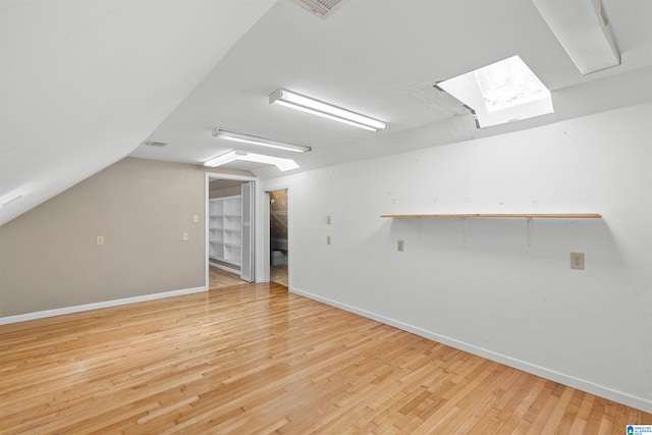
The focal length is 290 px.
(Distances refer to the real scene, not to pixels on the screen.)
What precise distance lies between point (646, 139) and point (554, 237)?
0.89 metres

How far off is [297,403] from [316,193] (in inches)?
129

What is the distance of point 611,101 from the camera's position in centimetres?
214

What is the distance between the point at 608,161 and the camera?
2.21 meters

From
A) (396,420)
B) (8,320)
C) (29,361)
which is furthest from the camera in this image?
(8,320)

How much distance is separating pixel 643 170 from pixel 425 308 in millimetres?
2181

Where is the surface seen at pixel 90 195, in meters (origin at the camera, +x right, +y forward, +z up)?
(-3.48, 4.33, 0.33)

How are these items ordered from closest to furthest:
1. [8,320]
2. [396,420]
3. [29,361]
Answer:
[396,420] < [29,361] < [8,320]

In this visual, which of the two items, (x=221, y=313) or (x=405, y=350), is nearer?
(x=405, y=350)

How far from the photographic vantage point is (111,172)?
450 cm

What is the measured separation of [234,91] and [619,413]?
141 inches

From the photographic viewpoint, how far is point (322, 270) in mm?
4781

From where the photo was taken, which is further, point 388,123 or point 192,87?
point 388,123

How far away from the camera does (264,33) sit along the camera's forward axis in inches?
59.6

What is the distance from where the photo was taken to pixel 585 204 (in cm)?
230

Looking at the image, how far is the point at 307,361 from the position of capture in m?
2.77

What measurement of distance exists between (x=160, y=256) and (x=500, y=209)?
4972mm

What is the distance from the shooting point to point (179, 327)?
3.63m

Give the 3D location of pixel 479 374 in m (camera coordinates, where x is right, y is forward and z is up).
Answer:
(1.33, 2.54, -1.36)

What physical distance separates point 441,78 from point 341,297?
3267 millimetres

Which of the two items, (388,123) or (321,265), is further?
(321,265)

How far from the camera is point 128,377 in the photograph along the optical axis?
250 cm

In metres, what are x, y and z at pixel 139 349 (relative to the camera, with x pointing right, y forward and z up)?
(-1.93, 3.02, -1.36)
